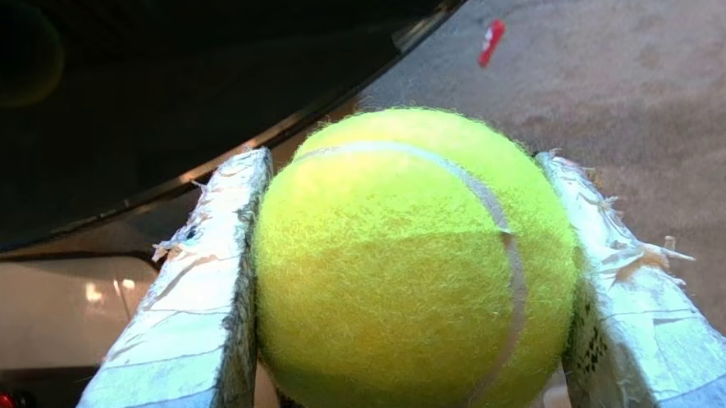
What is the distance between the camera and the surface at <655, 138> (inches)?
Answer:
26.4 inches
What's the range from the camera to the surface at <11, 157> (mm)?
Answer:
267 millimetres
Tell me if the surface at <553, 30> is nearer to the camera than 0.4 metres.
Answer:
no
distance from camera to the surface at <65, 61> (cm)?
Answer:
27.5 centimetres
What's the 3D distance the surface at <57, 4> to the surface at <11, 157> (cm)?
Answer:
8.7 centimetres
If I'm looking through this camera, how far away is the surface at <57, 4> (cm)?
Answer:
28.2 centimetres
